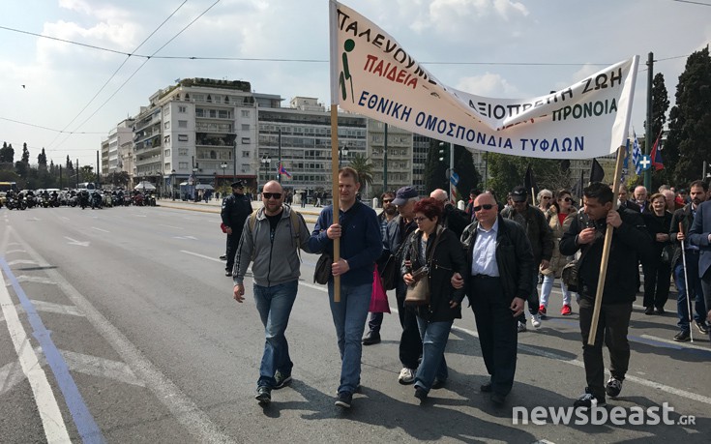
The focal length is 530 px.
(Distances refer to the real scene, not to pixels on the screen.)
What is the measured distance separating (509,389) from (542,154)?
2167 millimetres

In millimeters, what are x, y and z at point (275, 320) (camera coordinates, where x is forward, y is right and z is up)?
(4590, -697, -857)

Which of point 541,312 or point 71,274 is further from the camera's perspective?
point 71,274

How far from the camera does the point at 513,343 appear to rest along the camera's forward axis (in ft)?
15.0

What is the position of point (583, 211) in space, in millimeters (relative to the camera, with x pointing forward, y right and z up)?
(4672, 2018, 94)

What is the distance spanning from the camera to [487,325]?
188 inches

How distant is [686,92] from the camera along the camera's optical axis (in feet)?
150

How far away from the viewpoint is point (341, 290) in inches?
181

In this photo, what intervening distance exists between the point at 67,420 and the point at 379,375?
2.70m

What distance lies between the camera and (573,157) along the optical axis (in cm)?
490

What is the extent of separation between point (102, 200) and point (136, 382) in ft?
174

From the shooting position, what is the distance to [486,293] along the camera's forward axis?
15.1ft

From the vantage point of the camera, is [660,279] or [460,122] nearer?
[460,122]

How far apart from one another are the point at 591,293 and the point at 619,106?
1662mm

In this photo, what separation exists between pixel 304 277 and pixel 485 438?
295 inches

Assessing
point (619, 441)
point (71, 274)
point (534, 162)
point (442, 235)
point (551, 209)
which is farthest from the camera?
point (534, 162)

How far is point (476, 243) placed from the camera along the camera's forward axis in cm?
476

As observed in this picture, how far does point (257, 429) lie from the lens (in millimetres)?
3979

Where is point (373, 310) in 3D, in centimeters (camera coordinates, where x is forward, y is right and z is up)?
(582, 20, -98)

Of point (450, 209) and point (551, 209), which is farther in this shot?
point (551, 209)

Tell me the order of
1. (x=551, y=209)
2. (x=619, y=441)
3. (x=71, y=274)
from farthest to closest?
1. (x=71, y=274)
2. (x=551, y=209)
3. (x=619, y=441)

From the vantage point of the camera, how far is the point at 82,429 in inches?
157

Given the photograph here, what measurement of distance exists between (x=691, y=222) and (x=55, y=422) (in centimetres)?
767
